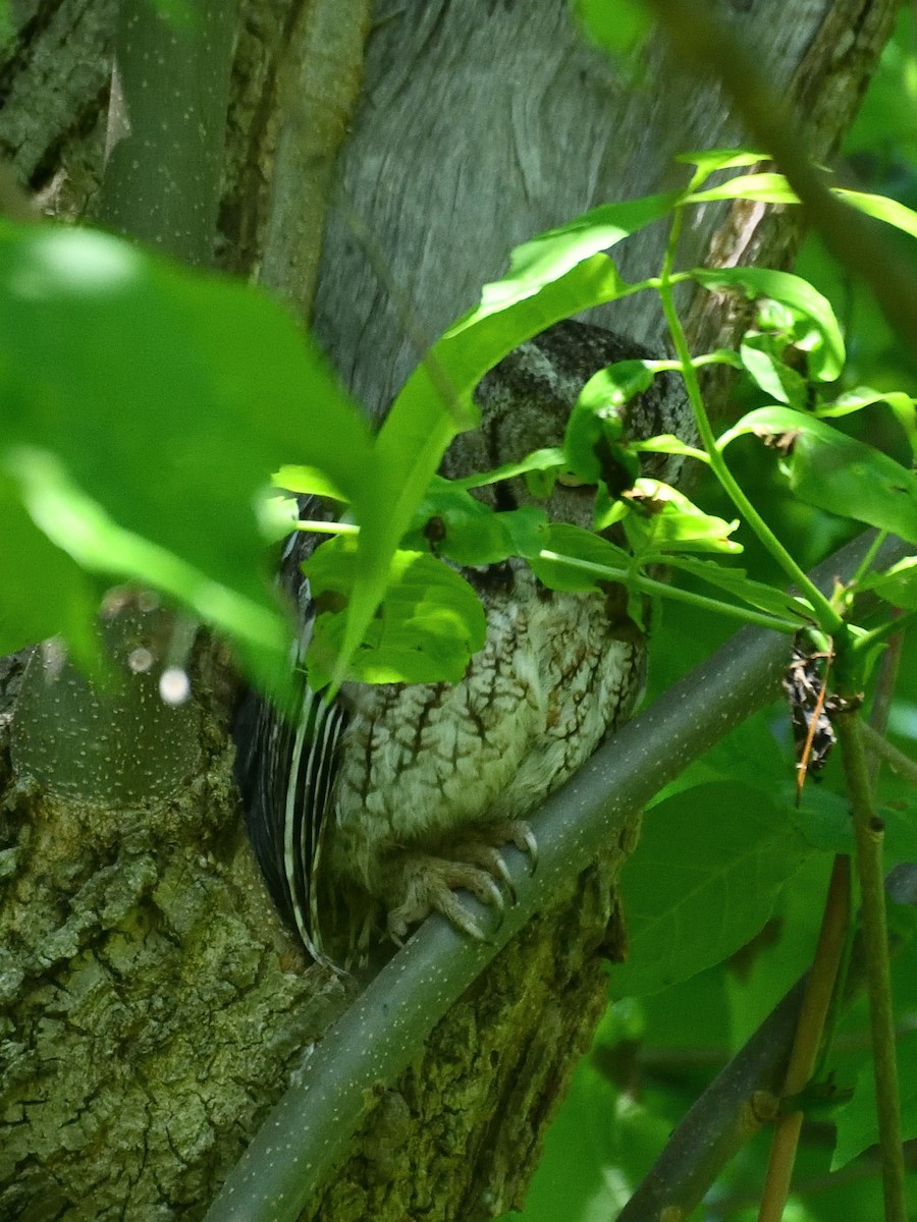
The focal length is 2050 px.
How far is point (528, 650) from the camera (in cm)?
85.9
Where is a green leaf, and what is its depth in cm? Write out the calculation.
Location: (467, 360)
Edge pixels: (342, 658), (668, 191)
Size in the image = sqrt((668 - 342)^2 + (658 - 191)^2) = 570 px
Real size ≈ 14.4 cm
Distance = focal length * real size / size in the image = 2050 * 14.4 / 570 = 51.8 cm
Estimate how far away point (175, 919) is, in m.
0.75
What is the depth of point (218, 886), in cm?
76.2
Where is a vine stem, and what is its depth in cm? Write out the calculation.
Location: (716, 453)
Edge pixels: (677, 208), (826, 629)
Size in the image = sqrt((826 - 677)^2 + (629 - 208)^2) = 447 px
Real size ≈ 12.9 cm
Distance = focal length * real size / size in the image = 2050 * 12.9 / 447 = 59.2 cm
